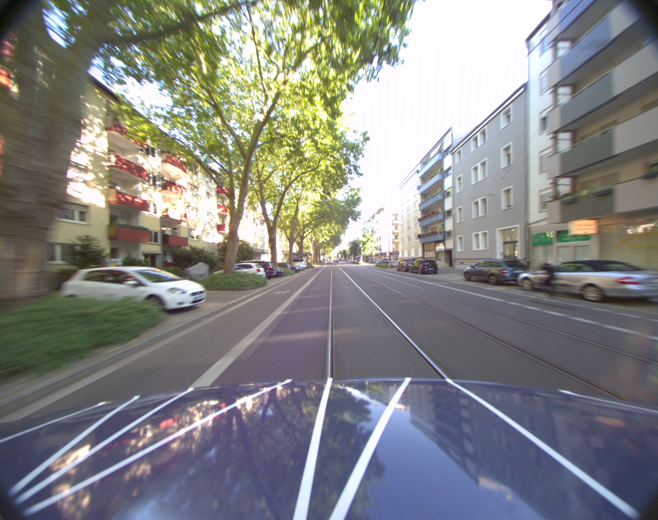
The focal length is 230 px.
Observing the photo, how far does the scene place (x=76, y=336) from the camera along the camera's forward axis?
13.7 ft

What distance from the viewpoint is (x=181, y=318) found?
719cm

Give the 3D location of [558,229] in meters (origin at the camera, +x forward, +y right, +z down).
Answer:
(15.40, 15.19, -2.20)

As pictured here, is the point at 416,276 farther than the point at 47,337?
Yes

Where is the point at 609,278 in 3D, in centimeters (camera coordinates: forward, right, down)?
(749, 905, 53)

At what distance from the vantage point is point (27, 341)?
12.1ft

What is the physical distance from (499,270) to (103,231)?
2658 centimetres

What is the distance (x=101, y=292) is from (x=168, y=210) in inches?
772

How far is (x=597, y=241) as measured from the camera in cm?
1312

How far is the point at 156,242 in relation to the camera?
22.8 meters

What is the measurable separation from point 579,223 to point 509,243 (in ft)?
25.6

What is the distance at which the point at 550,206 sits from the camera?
14.3 m

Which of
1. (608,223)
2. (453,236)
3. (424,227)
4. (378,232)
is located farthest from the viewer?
(378,232)

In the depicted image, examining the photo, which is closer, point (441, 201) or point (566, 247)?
point (566, 247)

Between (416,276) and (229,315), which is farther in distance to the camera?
(416,276)

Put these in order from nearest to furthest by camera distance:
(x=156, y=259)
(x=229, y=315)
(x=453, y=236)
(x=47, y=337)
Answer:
(x=47, y=337) → (x=229, y=315) → (x=156, y=259) → (x=453, y=236)

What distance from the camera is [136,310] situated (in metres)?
5.68

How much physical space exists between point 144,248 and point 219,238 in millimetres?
14094

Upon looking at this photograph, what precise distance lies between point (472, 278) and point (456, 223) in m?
14.7

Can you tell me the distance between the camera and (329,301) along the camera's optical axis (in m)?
9.01

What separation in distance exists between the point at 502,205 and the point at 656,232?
10.0m

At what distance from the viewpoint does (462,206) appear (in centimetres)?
2628

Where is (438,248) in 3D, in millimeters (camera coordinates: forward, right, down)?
(32776, 15405, -1917)
